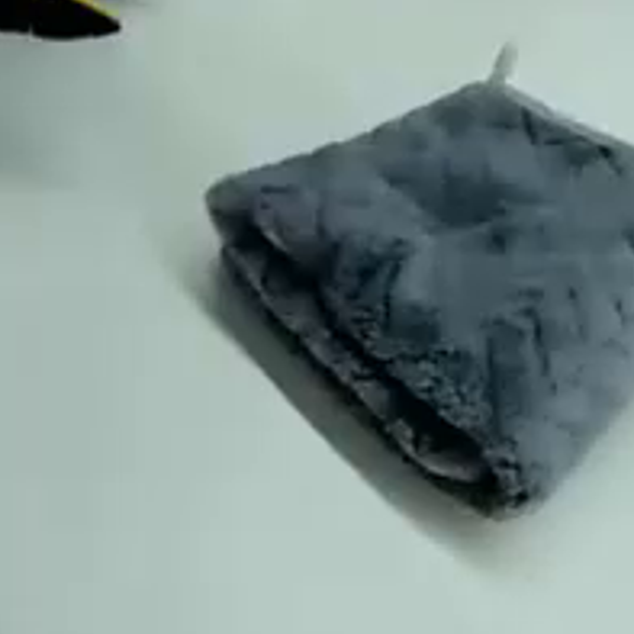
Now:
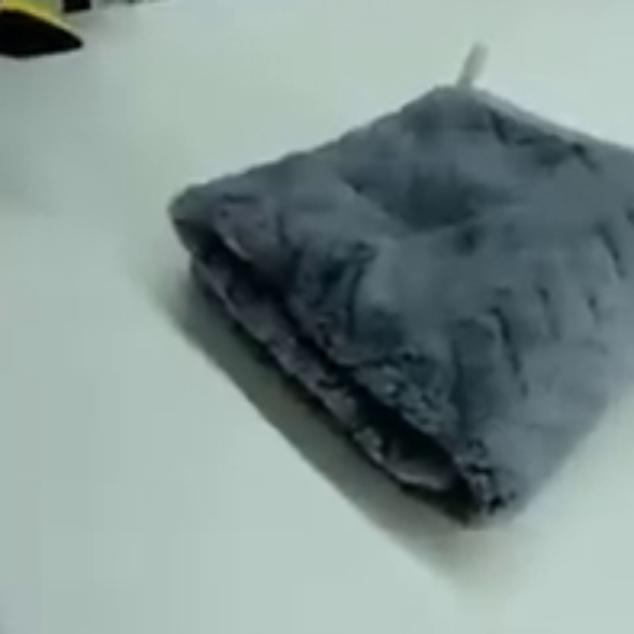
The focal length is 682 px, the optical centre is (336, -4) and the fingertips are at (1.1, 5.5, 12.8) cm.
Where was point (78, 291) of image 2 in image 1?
[109, 276]
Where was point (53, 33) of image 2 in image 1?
[91, 17]
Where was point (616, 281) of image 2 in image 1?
out of view
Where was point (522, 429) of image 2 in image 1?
[550, 426]
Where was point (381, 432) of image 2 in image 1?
[412, 425]
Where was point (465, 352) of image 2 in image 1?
[498, 350]
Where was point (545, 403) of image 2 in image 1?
[572, 402]
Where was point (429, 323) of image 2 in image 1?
[464, 320]
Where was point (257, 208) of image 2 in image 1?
[296, 201]
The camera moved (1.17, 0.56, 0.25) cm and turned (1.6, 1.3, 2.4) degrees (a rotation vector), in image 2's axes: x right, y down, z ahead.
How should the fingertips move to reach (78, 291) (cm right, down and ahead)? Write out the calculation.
Match in image 1: (109, 276)
Lens distortion: too large to triangulate
Depth by eye ~ 26.5 cm
Right of the camera ~ -11.4 cm
Down from the camera ~ 13.0 cm
Offset = (right, down, depth) - fingertips = (-11.4, 13.0, 26.5) - (1.1, 5.5, 12.8) = (-12.5, 7.5, 13.7) cm
Between the fingers? no
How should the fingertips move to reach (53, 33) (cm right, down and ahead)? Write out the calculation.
Match in image 1: (91, 17)
Lens distortion: too large to triangulate
Depth by eye ~ 33.7 cm
Right of the camera ~ -14.9 cm
Down from the camera ~ 2.0 cm
Offset = (right, down, depth) - fingertips = (-14.9, 2.0, 33.7) - (1.1, 5.5, 12.8) = (-16.0, -3.5, 20.9) cm
Between the fingers? no
